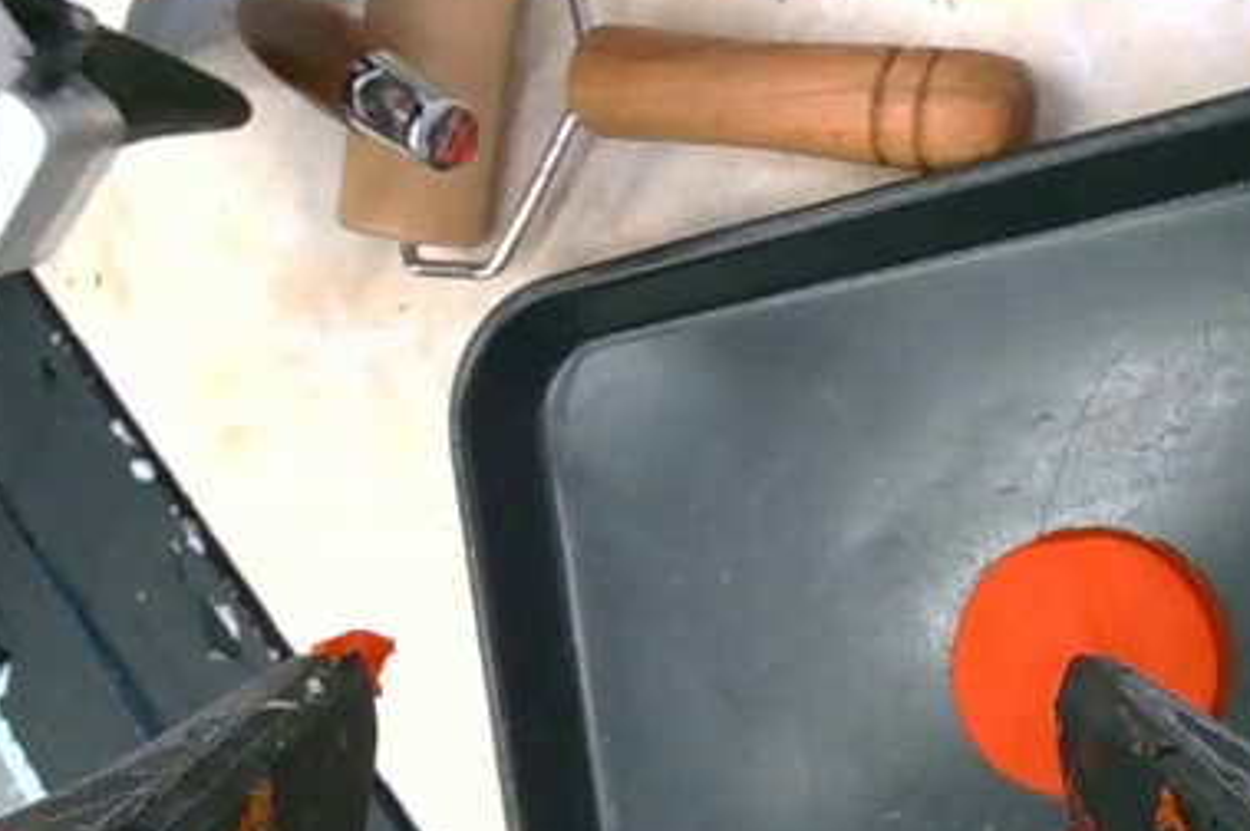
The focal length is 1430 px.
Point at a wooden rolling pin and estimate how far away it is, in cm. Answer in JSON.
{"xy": [892, 107], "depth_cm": 32.6}
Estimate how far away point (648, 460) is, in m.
0.390
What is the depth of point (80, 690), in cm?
49.1
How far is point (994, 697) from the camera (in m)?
0.344
